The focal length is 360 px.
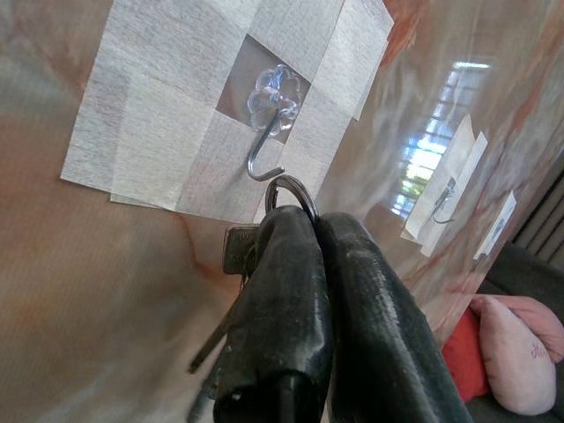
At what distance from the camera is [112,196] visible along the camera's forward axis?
0.097m

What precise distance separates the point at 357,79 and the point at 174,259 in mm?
100

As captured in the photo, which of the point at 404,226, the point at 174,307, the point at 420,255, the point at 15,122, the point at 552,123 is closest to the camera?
the point at 15,122

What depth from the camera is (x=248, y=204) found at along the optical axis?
0.438 ft

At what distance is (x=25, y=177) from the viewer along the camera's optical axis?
3.19 inches

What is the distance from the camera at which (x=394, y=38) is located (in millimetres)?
148

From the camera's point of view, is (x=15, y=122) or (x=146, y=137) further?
(x=146, y=137)

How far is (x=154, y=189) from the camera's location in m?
0.105

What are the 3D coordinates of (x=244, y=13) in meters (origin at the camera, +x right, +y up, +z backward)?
(-0.010, 0.055, -0.099)

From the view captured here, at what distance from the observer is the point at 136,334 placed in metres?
0.124

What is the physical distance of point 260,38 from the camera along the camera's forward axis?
106 millimetres

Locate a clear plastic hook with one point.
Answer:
(269, 132)

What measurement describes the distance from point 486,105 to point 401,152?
11.2 cm

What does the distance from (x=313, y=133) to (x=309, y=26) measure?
3.9 centimetres

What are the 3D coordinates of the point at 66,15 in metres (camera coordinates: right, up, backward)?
(-0.045, 0.040, -0.073)

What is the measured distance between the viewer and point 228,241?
0.134 meters

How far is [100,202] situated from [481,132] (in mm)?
285
